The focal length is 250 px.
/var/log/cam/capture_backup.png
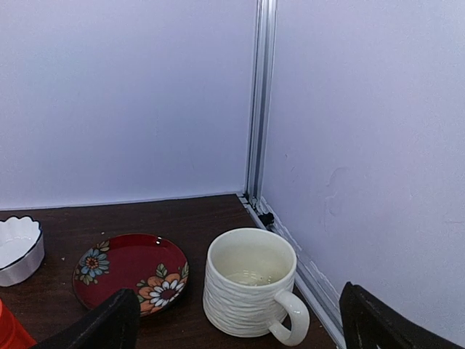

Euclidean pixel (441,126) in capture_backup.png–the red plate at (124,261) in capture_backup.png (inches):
15.9
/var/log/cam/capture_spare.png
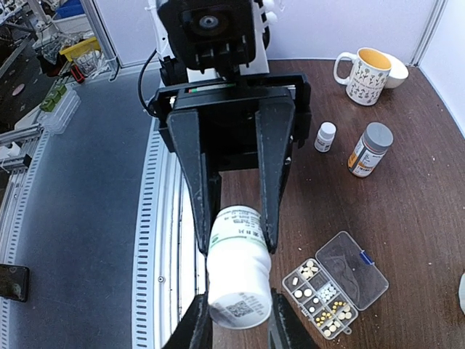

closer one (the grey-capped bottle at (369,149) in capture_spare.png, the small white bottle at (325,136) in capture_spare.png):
grey-capped bottle
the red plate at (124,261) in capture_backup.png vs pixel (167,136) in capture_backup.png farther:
pixel (167,136) in capture_backup.png
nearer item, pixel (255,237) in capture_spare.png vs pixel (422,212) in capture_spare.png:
pixel (255,237) in capture_spare.png
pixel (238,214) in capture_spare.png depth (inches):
4.6
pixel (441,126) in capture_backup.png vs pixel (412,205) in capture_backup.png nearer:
pixel (441,126) in capture_backup.png
